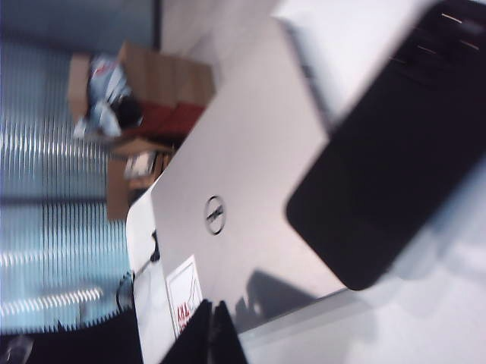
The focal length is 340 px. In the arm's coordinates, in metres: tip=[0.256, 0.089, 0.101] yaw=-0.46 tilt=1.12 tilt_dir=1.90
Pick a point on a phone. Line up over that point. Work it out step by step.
Phone: at (411, 139)
Going straight down, the gripper lands at: (472, 280)
Offset right in the image ≈ -0.017 m
Offset up in the image ≈ 0.074 m
Image right, in the arm's axes = (cos(yaw), sin(yaw)) = (cos(-0.46), sin(-0.46)) = (0.896, -0.444)
Image up, in the arm's axes = (-sin(yaw), cos(yaw)) = (0.444, 0.896)
Move = offset right × image right + offset up × image up = -0.017 × (0.896, -0.444) + 0.074 × (0.444, 0.896) = (0.018, 0.074) m
Target = tip + move = (0.256, 0.089) + (0.018, 0.074) = (0.274, 0.163) m
Length of the move = √(0.018² + 0.074²) = 0.076 m
Lined up to begin with (within 0.02 m)? 0.076 ≥ 0.02, so no
